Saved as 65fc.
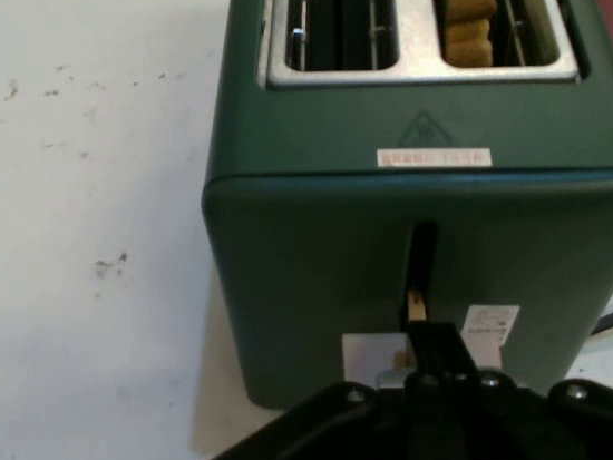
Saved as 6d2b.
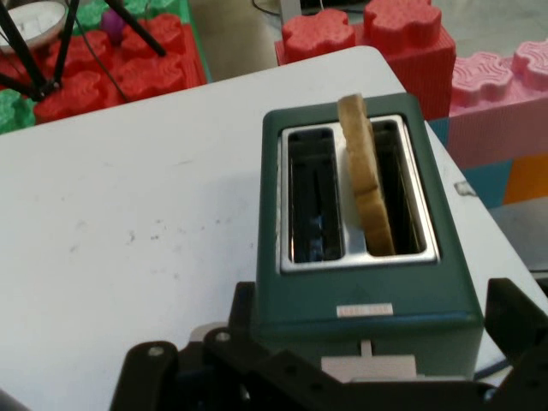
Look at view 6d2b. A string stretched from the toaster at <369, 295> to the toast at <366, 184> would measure 0.066 metres.
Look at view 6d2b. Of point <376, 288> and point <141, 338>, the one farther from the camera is point <141, 338>.
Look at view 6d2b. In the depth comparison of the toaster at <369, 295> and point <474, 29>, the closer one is the toaster at <369, 295>.
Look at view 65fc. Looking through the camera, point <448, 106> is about 0.193 metres away.
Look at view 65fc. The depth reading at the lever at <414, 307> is 0.210 metres.
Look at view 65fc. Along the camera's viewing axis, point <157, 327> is 0.333 metres out.
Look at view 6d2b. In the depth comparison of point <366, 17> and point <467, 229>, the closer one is point <467, 229>.
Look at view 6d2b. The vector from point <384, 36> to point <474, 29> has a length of 1.183 metres.
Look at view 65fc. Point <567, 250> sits 0.195 metres from the camera.
